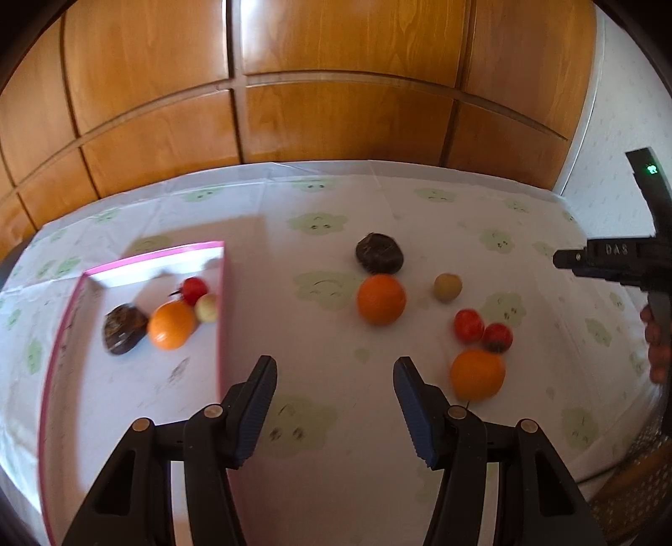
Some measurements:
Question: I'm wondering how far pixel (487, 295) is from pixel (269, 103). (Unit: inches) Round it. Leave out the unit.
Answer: 17

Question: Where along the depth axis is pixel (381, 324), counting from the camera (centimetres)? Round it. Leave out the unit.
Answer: 20

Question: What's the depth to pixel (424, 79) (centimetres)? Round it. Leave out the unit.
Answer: 31

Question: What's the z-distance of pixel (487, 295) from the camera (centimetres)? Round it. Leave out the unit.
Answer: 23

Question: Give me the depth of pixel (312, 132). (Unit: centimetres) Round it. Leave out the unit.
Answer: 38

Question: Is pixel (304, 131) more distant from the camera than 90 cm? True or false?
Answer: False.

